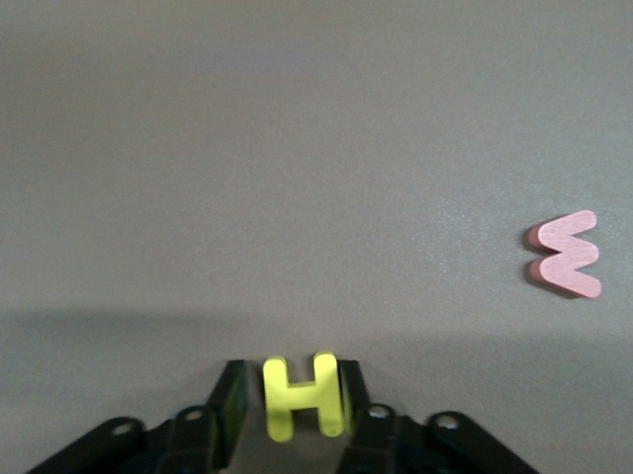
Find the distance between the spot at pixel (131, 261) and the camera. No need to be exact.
roughly 7 inches
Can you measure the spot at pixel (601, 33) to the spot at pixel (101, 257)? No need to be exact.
roughly 10 inches
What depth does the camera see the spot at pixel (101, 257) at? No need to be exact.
roughly 7 inches
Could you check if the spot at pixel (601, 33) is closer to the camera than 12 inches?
yes
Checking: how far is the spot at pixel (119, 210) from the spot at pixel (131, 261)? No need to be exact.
roughly 1 inch
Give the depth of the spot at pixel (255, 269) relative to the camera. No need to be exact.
roughly 7 inches
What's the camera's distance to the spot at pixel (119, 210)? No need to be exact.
roughly 7 inches
